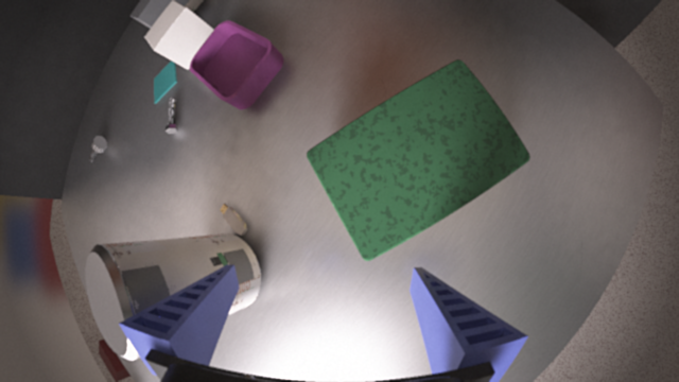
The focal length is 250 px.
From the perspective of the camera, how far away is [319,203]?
7.17 inches

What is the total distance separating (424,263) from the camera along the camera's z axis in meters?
0.16

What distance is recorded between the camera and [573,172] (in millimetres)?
131

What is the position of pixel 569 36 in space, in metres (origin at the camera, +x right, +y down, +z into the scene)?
(0.207, -0.139, 0.130)

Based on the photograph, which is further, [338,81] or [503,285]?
[338,81]

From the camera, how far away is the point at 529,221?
0.14 meters

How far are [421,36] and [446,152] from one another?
112mm

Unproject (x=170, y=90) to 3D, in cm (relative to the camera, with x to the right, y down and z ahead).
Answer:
(-20.7, -12.3, 24.6)

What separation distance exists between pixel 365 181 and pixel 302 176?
6.6 centimetres

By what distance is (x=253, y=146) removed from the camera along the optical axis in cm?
20.2

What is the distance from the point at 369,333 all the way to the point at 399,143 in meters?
0.13

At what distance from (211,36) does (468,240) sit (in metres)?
0.29

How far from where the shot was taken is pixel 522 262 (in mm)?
139

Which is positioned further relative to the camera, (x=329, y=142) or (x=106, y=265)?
(x=329, y=142)

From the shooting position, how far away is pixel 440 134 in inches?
4.95

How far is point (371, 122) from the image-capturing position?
137 mm

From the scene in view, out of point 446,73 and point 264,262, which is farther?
point 264,262
